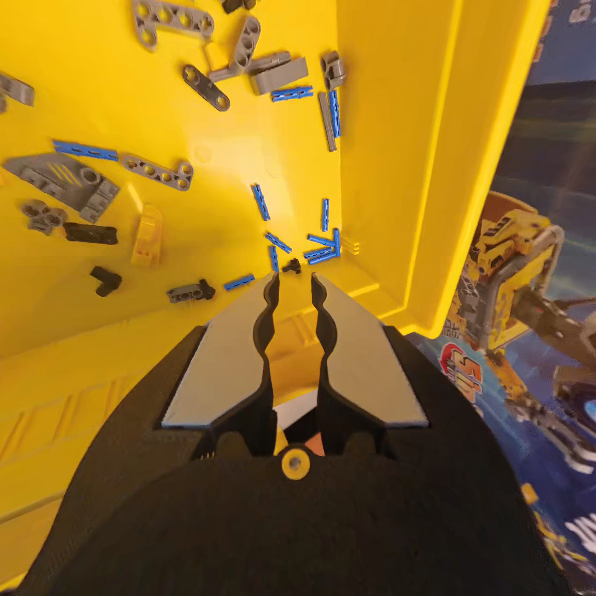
distance from the point at (317, 189) to the point at (110, 325)?
[a] 18 cm
[b] 27 cm
a
Farther one, the point at (337, 8) or the point at (179, 565)?
[a] the point at (337, 8)
[b] the point at (179, 565)
a
I'm trying to figure out if the point at (116, 239) or the point at (317, 189) is closer to the camera. Which?
[a] the point at (317, 189)
[b] the point at (116, 239)
b
How much deeper does the point at (110, 325) sit in the image than the point at (163, 122)?
[a] 3 cm
[b] 5 cm
[c] 13 cm
[d] 8 cm
b
Is the point at (333, 497) less than 8.8 cm away from where the picture was taken?
[a] No
[b] Yes
b
